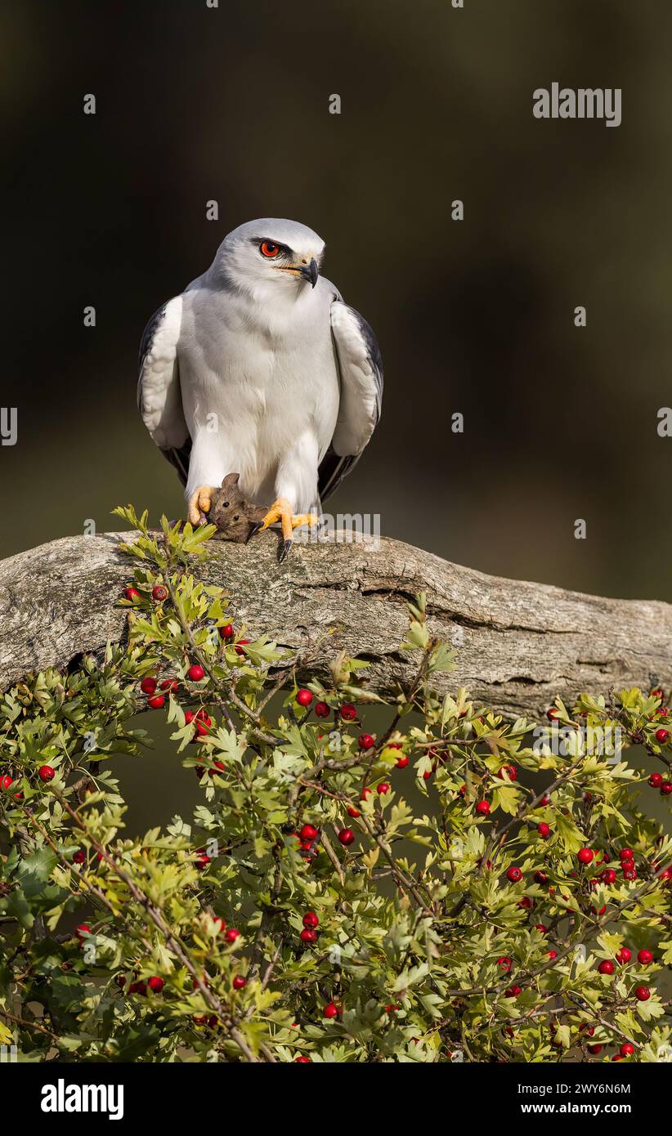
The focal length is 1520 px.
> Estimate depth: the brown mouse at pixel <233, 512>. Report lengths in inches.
around 36.2 in
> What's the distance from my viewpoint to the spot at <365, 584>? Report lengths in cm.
around 88.7 cm
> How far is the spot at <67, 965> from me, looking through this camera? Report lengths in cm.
around 65.1 cm
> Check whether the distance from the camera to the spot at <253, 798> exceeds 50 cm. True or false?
true
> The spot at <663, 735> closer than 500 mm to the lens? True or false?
false
